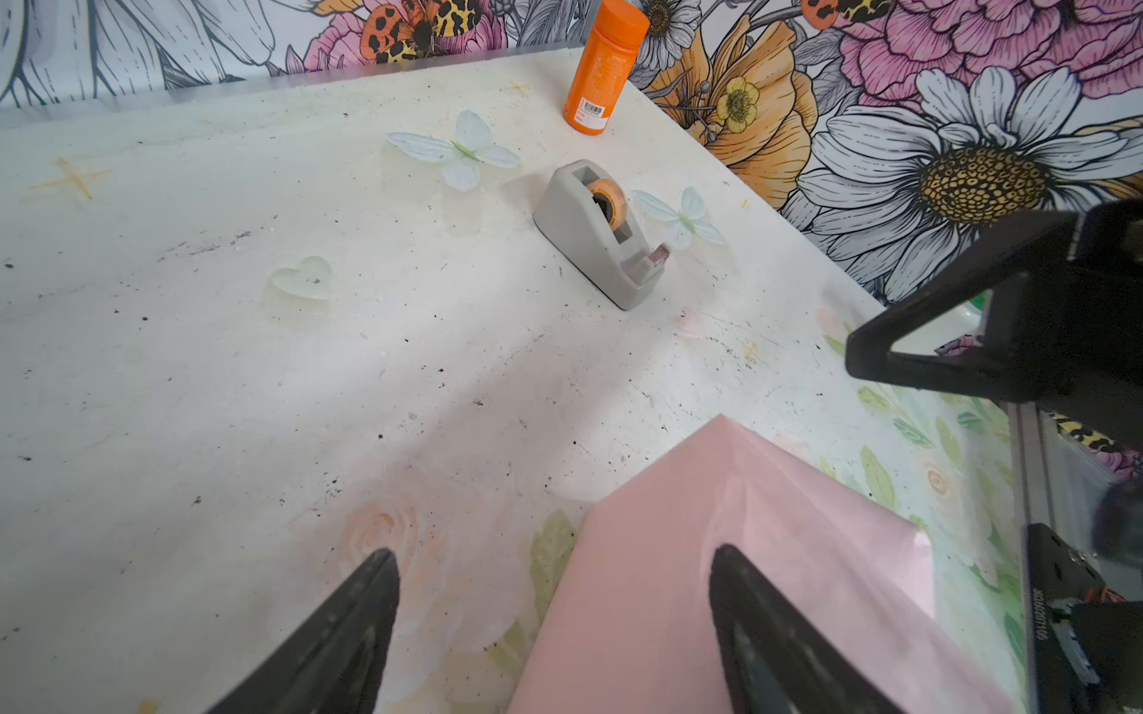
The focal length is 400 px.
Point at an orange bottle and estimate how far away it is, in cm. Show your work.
Location: (605, 78)
Opposite edges: (581, 58), (628, 75)
Size in pixels = √((628 - 581)² + (75 - 58)²) = 50 px
Physical size ≈ 5.2 cm
Distance from the camera = focal length · physical size / size in pixels = 400 · 5.2 / 50 = 41.6 cm
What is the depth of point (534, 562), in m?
0.218
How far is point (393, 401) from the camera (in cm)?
23.6
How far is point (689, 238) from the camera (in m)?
0.430
